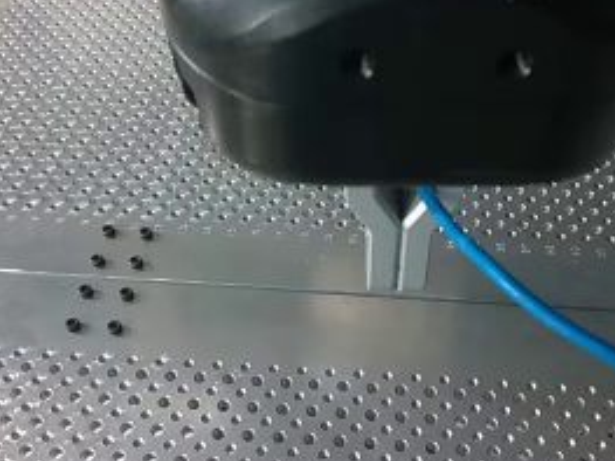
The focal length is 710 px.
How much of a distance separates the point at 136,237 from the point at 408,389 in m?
0.250

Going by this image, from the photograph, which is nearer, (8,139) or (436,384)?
(436,384)

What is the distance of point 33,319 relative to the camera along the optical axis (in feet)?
1.743

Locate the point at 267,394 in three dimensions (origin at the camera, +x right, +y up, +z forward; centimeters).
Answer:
(-2.7, -11.2, 48.8)

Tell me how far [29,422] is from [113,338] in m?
0.077

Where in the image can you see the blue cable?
[590, 345]

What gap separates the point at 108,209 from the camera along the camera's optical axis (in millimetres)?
602

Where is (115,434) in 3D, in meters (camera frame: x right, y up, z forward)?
(-0.124, -0.132, 0.470)

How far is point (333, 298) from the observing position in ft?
1.761

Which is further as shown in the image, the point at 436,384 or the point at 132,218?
the point at 132,218

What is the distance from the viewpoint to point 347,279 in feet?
1.800

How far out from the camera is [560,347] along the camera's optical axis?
505 millimetres

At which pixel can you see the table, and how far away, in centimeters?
(75,146), 65.4 centimeters

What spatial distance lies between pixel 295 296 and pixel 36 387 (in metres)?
0.190

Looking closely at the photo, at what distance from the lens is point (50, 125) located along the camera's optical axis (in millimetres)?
674

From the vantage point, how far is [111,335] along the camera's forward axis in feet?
1.707

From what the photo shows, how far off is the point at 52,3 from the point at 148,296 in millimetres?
431

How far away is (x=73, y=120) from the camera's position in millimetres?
677

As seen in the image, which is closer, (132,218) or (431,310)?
(431,310)
